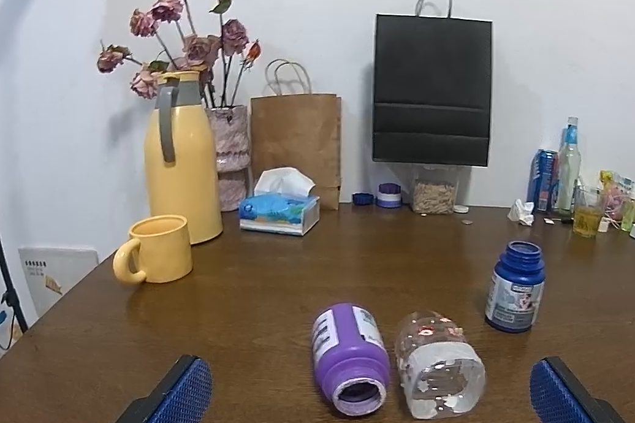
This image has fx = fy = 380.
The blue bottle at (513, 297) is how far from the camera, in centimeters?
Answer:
Estimated at 40.4 cm.
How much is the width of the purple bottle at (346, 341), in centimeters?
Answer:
Around 6.1 cm, I'd say.
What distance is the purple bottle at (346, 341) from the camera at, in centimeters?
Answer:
30.1 cm from the camera.
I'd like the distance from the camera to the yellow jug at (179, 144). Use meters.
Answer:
Roughly 0.560 m.
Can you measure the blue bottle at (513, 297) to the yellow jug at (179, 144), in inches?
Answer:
Close to 21.8 in.
